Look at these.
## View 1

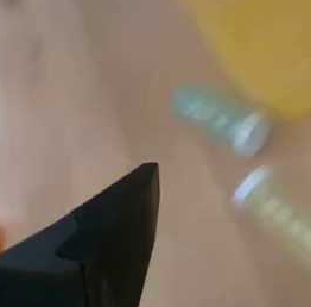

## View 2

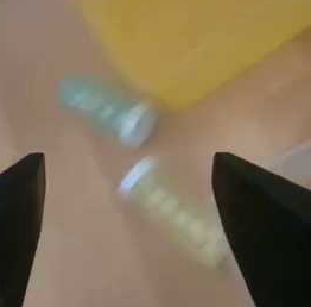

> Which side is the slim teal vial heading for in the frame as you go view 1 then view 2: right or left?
Left
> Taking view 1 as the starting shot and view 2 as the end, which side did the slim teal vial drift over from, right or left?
Right
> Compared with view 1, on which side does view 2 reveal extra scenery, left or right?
Right
